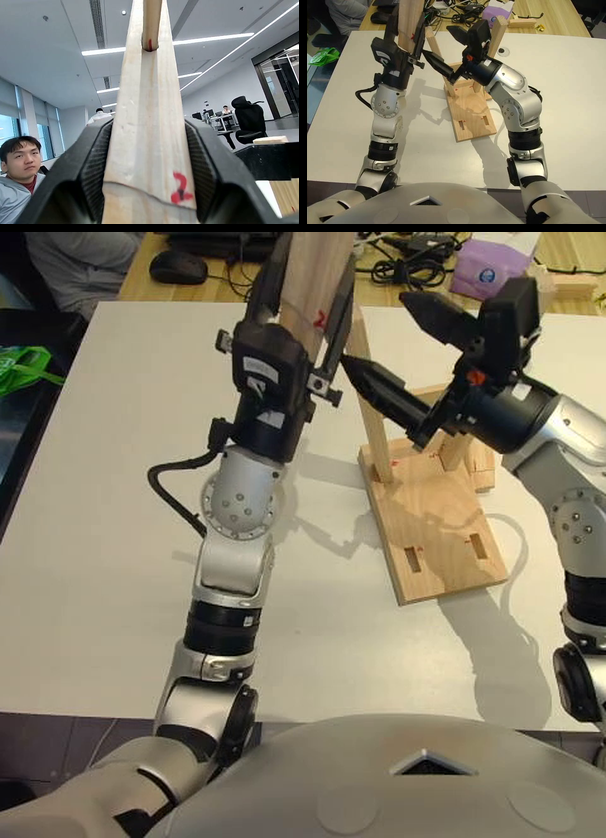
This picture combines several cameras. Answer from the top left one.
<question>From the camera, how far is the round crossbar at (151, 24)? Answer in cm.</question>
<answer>8.9 cm</answer>
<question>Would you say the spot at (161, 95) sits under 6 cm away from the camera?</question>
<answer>no</answer>
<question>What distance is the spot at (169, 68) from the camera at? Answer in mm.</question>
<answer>98 mm</answer>
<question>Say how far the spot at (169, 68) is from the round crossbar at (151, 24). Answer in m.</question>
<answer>0.029 m</answer>
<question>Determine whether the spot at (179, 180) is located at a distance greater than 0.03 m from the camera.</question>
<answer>yes</answer>
